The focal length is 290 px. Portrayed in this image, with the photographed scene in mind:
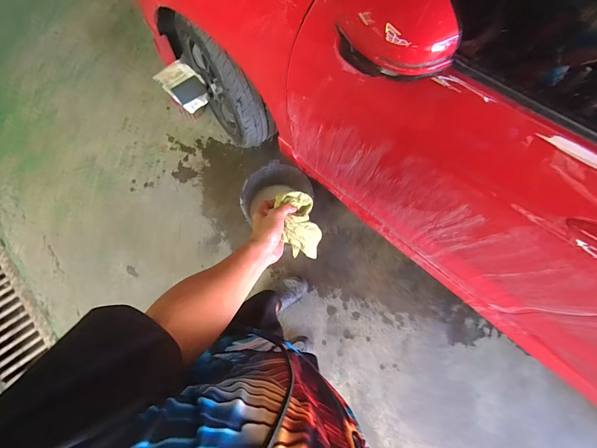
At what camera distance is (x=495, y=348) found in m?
1.406

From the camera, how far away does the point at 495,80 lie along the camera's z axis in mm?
1080

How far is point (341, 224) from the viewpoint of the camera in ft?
4.929

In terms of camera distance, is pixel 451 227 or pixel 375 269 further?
pixel 375 269

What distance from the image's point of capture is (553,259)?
2.355 ft

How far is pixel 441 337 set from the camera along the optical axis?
1.398 m

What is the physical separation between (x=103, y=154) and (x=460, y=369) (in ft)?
6.966

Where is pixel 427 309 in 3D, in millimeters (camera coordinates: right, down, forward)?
(650, 428, 1433)

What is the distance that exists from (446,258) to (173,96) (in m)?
1.437

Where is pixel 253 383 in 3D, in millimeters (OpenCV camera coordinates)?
(-38, 137, 245)

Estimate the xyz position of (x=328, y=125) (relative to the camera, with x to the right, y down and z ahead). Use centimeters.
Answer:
(9.9, -31.8, 92.3)

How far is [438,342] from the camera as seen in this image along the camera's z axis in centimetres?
139.5

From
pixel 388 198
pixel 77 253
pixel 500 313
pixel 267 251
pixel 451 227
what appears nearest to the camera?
pixel 267 251

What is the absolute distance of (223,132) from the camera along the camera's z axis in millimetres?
1595

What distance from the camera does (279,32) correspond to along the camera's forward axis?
77.9 cm

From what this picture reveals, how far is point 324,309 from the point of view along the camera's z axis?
1.378m

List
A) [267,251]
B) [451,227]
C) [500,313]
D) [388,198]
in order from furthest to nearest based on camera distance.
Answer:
[500,313], [388,198], [451,227], [267,251]

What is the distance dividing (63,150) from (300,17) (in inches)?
58.26

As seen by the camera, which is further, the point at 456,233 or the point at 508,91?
the point at 508,91

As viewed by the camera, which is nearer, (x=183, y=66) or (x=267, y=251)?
(x=267, y=251)

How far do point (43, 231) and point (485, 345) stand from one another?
88.86 inches

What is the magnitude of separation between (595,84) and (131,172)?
1.993m

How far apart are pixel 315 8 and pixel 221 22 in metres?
0.536
